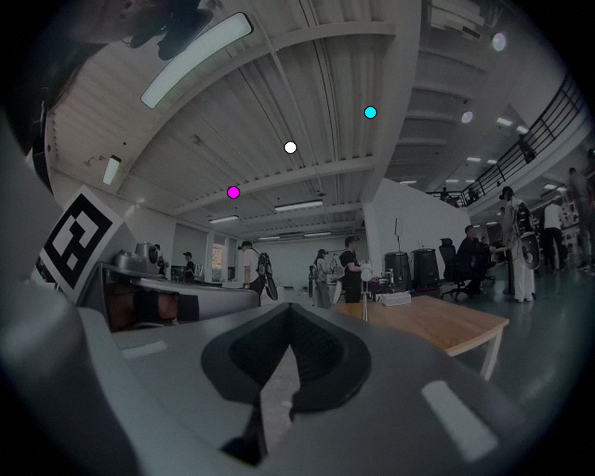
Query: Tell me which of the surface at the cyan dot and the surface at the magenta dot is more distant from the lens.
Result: surface at the magenta dot
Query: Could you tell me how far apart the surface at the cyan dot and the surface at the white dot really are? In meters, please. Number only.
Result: 1.31
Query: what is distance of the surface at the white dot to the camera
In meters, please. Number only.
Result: 2.09
